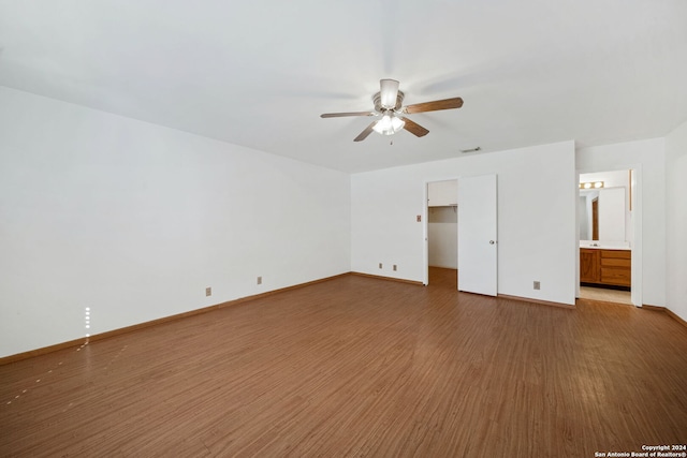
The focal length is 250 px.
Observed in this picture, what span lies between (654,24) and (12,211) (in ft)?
16.9

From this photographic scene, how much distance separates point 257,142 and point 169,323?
2.77 m

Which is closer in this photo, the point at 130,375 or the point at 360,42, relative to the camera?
the point at 360,42

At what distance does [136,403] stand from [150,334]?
132cm

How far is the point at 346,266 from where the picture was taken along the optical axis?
19.7 ft

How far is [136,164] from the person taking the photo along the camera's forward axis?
2.97 m

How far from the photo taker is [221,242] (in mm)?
3742

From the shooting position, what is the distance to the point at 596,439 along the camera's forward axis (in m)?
1.45

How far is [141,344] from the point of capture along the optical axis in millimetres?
2609

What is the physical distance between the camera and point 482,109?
8.59 feet

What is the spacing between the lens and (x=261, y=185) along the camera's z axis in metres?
4.26

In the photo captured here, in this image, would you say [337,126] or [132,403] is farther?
[337,126]

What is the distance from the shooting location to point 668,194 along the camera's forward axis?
11.1 ft

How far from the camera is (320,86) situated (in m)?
2.17

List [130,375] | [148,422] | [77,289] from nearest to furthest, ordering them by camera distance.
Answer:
1. [148,422]
2. [130,375]
3. [77,289]

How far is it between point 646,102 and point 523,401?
3148 millimetres

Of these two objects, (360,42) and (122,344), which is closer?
(360,42)

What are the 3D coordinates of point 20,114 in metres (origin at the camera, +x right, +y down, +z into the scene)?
(-3.07, -1.09, 2.33)

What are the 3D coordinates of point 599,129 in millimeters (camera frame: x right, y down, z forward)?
(3312, -1292, 3172)

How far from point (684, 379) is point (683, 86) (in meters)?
2.50

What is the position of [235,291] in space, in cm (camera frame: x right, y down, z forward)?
(-172, 99, 391)

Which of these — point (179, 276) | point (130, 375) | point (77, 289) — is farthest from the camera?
point (179, 276)

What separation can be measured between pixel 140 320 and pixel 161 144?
7.27ft
